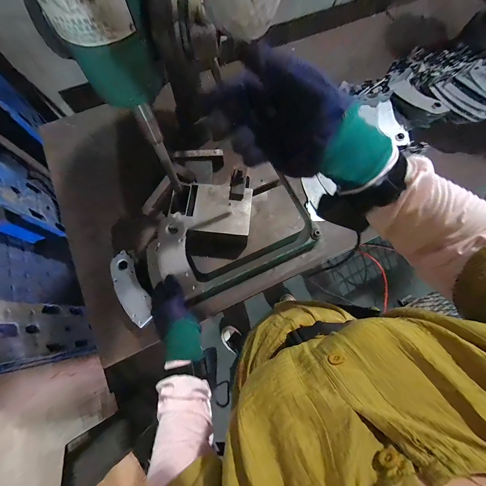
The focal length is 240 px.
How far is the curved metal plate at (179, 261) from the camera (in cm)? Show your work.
Endpoints: (179, 212), (188, 299)
Physical size ≈ 17.8 cm
Apparent size = √((188 − 179)² + (299 − 212)²) = 87 px
Distance = focal length × physical size ÷ apparent size = 240 × 17.8 ÷ 87 = 49.1 cm
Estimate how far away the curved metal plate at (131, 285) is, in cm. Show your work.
Endpoints: (114, 257), (146, 325)
Physical size ≈ 17.9 cm
Apparent size = √((146 − 114)² + (325 − 257)²) = 75 px
Distance = focal length × physical size ÷ apparent size = 240 × 17.9 ÷ 75 = 57.3 cm
